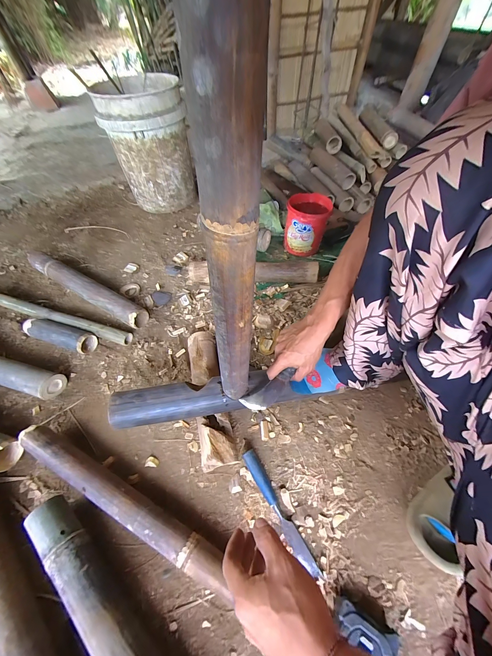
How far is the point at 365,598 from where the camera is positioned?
15.52 inches

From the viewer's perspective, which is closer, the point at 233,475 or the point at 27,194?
the point at 233,475

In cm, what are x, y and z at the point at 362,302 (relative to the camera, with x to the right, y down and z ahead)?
(15.4, -3.3, 32.2)

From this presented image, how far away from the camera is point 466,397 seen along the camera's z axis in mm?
294

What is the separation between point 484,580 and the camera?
0.789ft

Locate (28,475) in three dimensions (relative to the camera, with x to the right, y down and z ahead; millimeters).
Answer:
(-462, 314, 517)

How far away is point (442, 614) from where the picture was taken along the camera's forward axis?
38.1 centimetres

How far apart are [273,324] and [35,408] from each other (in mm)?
639

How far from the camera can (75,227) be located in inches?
38.73

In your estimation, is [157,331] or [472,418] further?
[157,331]

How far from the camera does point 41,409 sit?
60.2cm

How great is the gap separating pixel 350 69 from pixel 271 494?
98.95 inches

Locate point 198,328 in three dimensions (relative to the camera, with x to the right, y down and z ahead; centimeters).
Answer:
(-13.5, 0.2, 69.7)

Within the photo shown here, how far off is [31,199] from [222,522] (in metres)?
1.408

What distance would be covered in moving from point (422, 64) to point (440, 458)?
2075mm

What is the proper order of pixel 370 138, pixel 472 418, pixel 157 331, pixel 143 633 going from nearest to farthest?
pixel 472 418 → pixel 143 633 → pixel 157 331 → pixel 370 138

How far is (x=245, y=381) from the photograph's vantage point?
44.7 centimetres

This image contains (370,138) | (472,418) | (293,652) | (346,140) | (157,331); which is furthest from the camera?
(346,140)

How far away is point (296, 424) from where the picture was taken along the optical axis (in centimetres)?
54.8

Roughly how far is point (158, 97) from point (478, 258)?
941 mm

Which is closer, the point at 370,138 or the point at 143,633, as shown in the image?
the point at 143,633

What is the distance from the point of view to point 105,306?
71.0cm

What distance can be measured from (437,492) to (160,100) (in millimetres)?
1188
